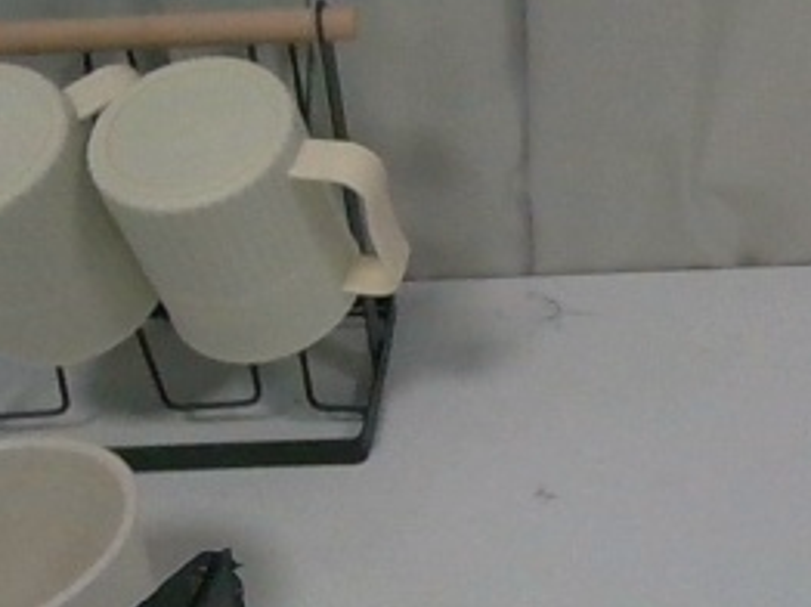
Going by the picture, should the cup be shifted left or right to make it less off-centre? Right
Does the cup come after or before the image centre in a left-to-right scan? Before
